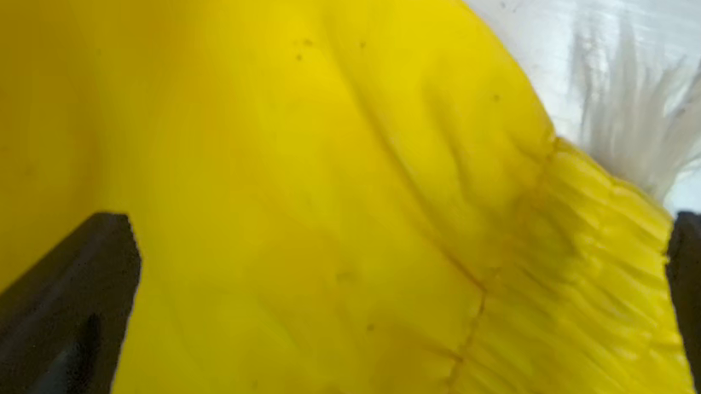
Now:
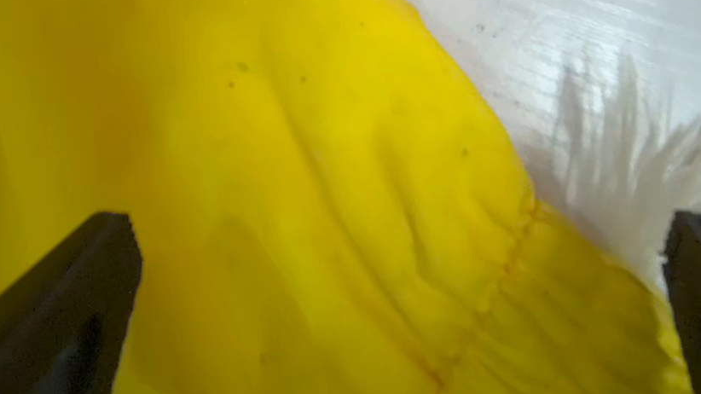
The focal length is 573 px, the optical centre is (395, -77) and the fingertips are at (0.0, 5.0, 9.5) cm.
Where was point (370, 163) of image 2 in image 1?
[419, 109]
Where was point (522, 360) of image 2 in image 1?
[552, 263]
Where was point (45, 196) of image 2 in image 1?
[156, 153]
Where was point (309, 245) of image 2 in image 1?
[369, 182]
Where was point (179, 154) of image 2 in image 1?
[260, 114]
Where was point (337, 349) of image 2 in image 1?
[399, 265]
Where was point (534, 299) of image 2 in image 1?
[559, 213]
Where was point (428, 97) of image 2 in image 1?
[465, 52]
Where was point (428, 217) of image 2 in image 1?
[470, 149]
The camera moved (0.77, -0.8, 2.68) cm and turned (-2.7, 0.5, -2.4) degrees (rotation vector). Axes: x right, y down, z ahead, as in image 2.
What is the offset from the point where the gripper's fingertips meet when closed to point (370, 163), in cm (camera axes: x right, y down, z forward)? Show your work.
Same point in image 1: (419, 109)
Lens distortion: small
Corrected for the turn = (419, 109) rotated by (2.7, -0.5, 2.4) degrees = (407, 80)
Parallax in y = 80 - 163 = -83 px
Pixels from centre = 80 - (-77) = 157 px
Depth = (focal length * move down - pixels from centre * move ahead) / parallax = (573 * (-0.8) - 157 * 2.68) / (-83) = (-458.4 - 420.76) / (-83) = -879.16 / (-83) = 10.6 cm
Right of the camera ≈ -0.5 cm
Down from the camera ≈ 4.2 cm
Offset = (right, down, depth) - fingertips = (-0.5, 4.2, 10.6) - (0.0, 5.0, 9.5) = (-0.5, -0.8, 1.1) cm
Would closing now pinch that exact spot? maybe
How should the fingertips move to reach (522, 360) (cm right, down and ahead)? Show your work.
Same point in image 1: (552, 263)
Lens distortion: small
Corrected for the turn = (552, 263) rotated by (2.7, -0.5, 2.4) degrees = (529, 233)
Parallax in y = 233 - 360 = -127 px
Pixels from centre = 233 - (-77) = 310 px
Depth = (focal length * move down - pixels from centre * move ahead) / parallax = (573 * (-0.8) - 310 * 2.68) / (-127) = (-458.4 - 830.8) / (-127) = -1289.2 / (-127) = 10.2 cm
Right of the camera ≈ 2.3 cm
Down from the camera ≈ 7.3 cm
Offset = (right, down, depth) - fingertips = (2.3, 7.3, 10.2) - (0.0, 5.0, 9.5) = (2.3, 2.3, 0.7) cm
Would closing now pinch that exact spot? no
